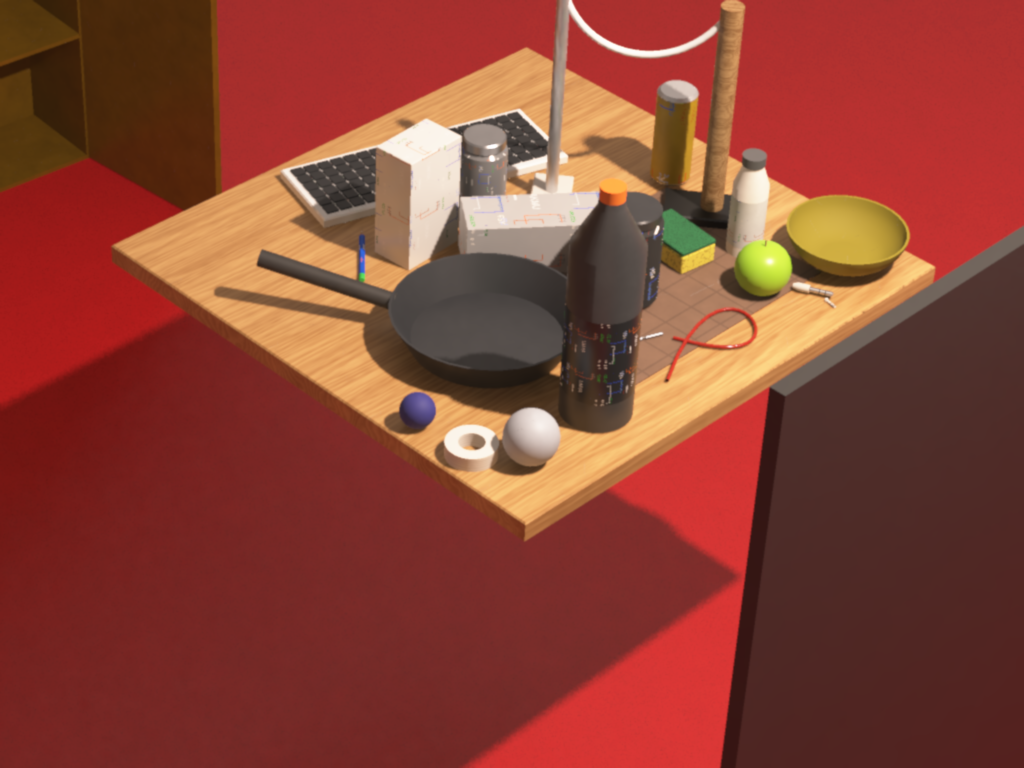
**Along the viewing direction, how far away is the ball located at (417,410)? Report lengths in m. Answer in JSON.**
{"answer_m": 3.03}

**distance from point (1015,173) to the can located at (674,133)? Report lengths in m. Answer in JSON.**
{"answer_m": 1.75}

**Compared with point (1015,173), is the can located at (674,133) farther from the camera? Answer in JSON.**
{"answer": false}

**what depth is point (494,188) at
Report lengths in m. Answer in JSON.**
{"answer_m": 3.34}

